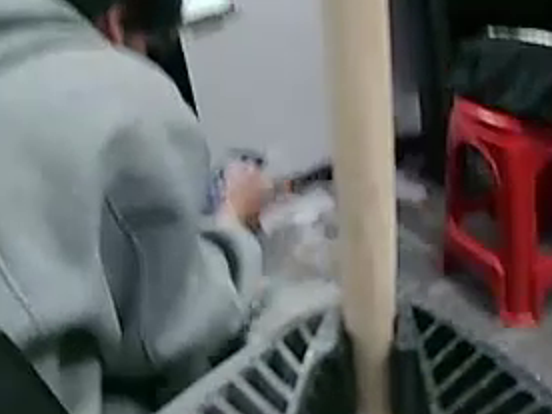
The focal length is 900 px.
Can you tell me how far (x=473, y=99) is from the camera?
1.838m

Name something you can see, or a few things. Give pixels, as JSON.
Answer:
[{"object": "wooden chopstick", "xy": [355, 29]}]

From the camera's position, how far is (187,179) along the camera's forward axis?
0.839 meters

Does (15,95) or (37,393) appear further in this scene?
(15,95)

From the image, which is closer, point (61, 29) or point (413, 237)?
point (61, 29)

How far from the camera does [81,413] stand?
79.6 centimetres

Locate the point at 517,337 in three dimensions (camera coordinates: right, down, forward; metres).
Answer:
(0.469, 0.256, 1.737)

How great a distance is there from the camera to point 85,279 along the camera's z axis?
2.505 feet

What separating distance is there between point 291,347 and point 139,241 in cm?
70.8

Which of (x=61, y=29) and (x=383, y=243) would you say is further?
(x=61, y=29)

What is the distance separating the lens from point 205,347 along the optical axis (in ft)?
2.956

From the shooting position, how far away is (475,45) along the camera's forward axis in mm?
1846

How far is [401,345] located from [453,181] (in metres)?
1.904

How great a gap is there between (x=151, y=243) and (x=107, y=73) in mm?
153

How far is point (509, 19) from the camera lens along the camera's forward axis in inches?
88.32

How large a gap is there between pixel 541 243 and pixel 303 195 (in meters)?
0.722

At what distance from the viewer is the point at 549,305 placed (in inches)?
71.13

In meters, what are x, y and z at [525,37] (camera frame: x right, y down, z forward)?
(0.503, -0.345, 1.774)
